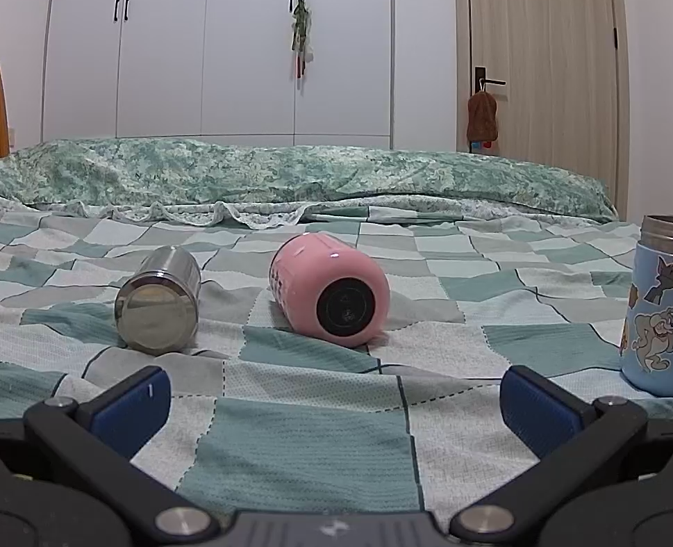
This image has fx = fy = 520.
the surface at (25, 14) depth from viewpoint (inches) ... 75.4
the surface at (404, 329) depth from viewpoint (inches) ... 16.9
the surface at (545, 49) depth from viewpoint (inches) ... 86.5
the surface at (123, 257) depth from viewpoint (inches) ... 28.7
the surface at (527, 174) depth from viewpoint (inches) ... 46.9
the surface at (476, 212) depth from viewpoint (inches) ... 43.0
